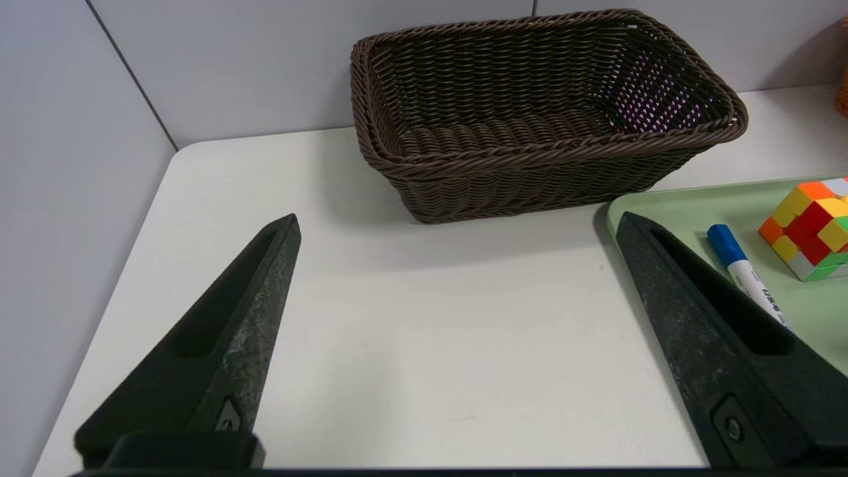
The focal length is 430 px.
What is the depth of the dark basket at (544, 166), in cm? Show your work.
Actual size ≈ 29.5 cm
Opposite edges: (356, 132), (734, 92)
Size in the image = √((734 − 356)² + (132 − 92)²) = 380 px
Depth = focal length × actual size ÷ size in the image = 430 × 29.5 ÷ 380 = 33.4 cm
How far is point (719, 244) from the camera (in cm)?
34.5
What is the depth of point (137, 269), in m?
0.373
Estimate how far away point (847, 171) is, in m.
0.414
